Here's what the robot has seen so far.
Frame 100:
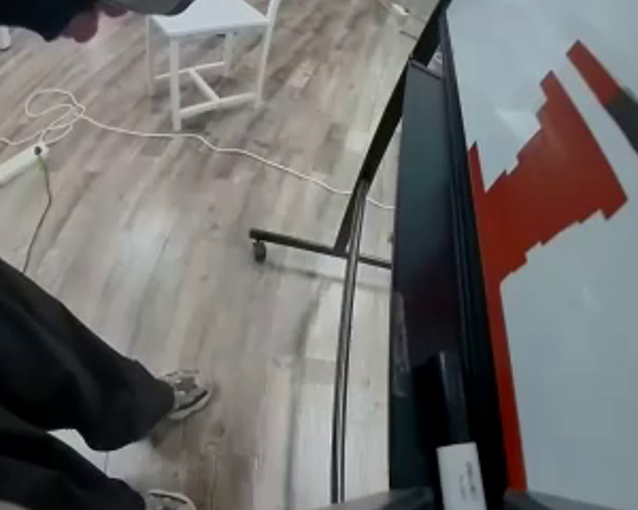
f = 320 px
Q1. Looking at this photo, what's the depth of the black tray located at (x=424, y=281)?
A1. 6.0 inches.

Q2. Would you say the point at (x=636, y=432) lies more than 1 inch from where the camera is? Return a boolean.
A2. True

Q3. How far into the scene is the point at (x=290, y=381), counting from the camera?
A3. 38.3 inches.

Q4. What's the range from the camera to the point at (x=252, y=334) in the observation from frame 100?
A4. 41.0 inches.

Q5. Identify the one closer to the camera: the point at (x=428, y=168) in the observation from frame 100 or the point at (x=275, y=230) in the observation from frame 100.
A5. The point at (x=428, y=168) in the observation from frame 100.

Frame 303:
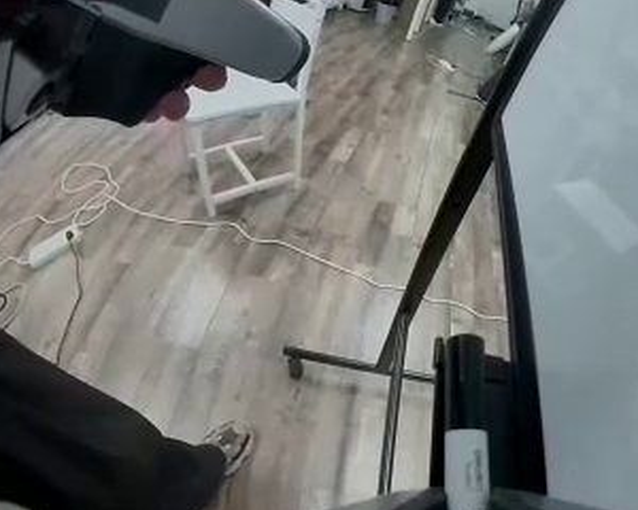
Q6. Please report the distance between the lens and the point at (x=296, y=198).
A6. 60.9 inches.

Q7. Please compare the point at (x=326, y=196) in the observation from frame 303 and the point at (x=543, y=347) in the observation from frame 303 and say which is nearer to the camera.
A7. The point at (x=543, y=347) in the observation from frame 303.

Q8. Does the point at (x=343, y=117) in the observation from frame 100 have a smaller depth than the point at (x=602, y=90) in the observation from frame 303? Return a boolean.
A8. False

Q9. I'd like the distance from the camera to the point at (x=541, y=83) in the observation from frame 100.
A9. 5.7 inches.

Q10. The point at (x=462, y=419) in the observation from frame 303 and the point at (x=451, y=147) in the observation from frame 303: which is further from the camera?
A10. The point at (x=451, y=147) in the observation from frame 303.

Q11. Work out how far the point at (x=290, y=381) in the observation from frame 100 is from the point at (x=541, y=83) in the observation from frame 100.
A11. 38.5 inches.

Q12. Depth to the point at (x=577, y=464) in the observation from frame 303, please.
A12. 2.7 inches.

